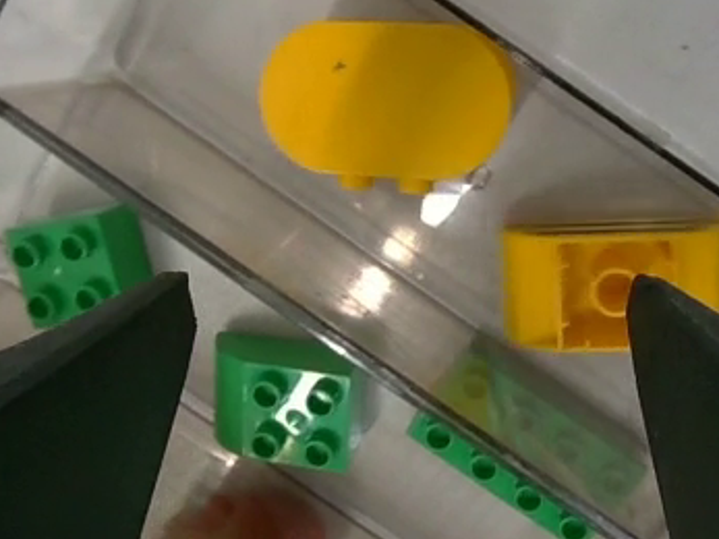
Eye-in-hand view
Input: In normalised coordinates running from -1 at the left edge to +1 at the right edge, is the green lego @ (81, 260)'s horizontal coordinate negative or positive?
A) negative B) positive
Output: A) negative
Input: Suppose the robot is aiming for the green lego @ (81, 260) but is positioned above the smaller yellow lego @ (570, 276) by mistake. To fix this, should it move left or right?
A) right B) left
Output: B) left
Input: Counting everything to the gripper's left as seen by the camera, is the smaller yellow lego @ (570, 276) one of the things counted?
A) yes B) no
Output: B) no
